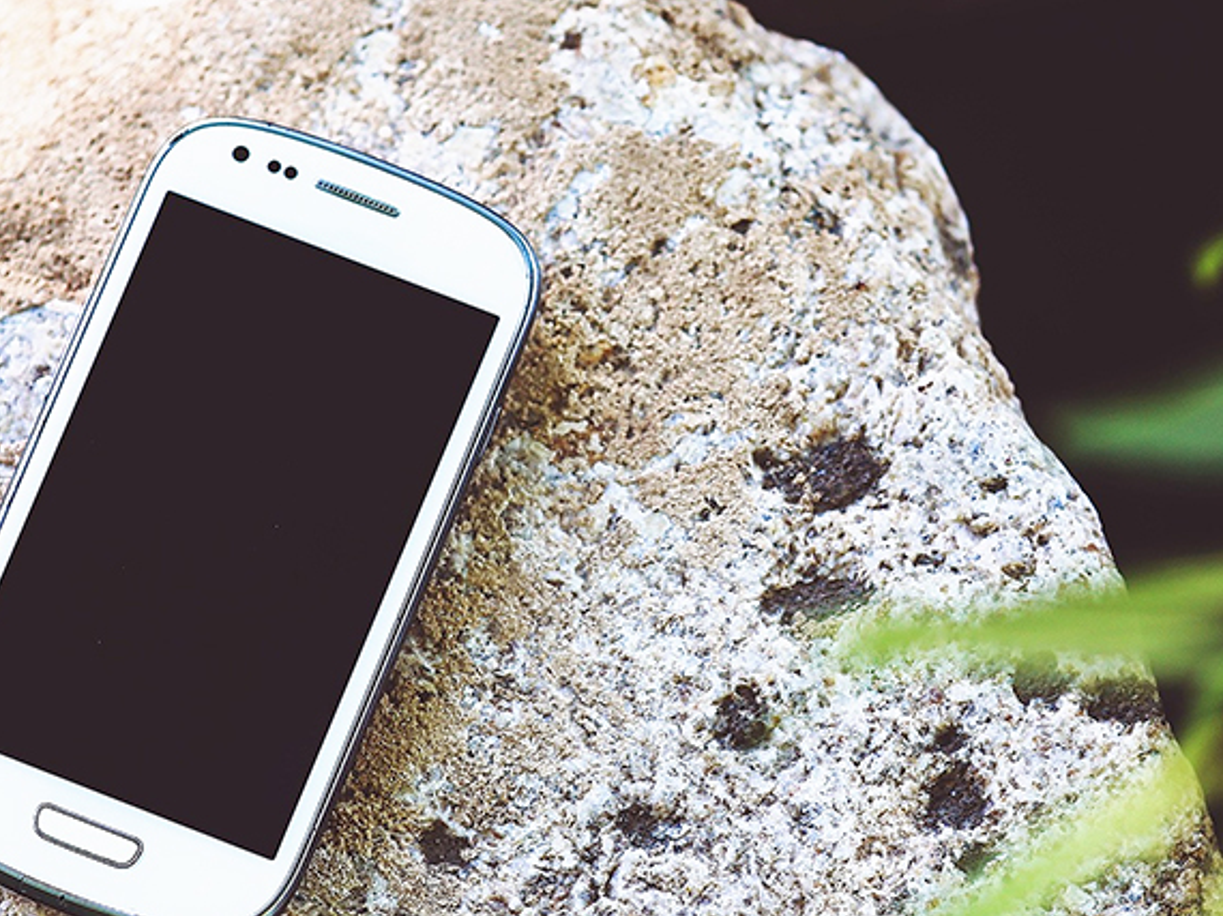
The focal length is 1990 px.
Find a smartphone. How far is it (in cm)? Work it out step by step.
Position in the image: (215, 533)
Edges: (54, 906), (382, 166)
Size in the image = sqrt((382 - 54)^2 + (906 - 166)^2) = 809 px
Physical size: about 11.8 cm
Distance from the camera = focal length * physical size / size in the image = 1990 * 11.8 / 809 = 29.0 cm
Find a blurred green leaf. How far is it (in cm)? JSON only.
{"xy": [1161, 612], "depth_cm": 24.1}
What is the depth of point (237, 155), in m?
0.295
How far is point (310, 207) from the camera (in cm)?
29.6
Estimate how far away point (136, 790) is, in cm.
28.9
